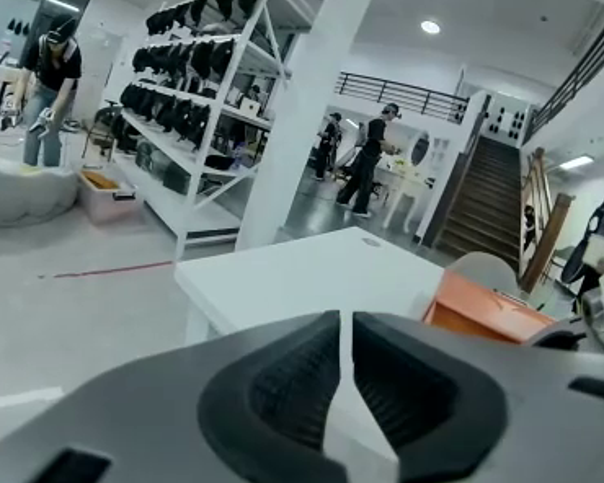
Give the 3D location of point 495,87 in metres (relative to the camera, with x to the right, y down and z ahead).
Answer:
(5.450, -4.240, 4.756)

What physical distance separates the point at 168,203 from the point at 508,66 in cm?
846.4

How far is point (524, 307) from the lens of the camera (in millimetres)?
330

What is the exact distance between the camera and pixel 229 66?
47.48 inches

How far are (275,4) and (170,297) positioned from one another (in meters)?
2.01

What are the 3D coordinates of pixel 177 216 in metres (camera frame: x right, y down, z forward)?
(-0.960, -0.167, 1.841)

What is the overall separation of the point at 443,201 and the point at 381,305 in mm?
2931

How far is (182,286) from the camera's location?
1.021 ft

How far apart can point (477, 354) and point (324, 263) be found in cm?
41.4

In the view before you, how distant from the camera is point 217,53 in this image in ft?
3.76

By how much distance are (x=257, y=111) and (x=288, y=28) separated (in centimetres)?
86.2

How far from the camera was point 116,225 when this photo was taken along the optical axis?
1659 mm

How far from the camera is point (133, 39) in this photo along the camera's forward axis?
3396 mm

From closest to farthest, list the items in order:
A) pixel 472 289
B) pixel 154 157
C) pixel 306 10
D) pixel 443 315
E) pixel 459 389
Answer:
1. pixel 459 389
2. pixel 443 315
3. pixel 472 289
4. pixel 306 10
5. pixel 154 157

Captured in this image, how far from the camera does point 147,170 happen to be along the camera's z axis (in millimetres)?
2372

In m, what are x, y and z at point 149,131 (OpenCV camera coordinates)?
(-1.313, -0.856, 1.817)

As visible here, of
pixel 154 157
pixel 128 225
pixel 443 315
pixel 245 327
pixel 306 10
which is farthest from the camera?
pixel 154 157

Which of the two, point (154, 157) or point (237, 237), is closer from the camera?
point (237, 237)

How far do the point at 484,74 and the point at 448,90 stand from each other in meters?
1.27

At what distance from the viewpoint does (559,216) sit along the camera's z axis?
1912 millimetres

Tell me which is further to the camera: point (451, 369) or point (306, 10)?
point (306, 10)

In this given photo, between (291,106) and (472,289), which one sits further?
(291,106)

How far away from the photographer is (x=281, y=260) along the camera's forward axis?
0.44 m
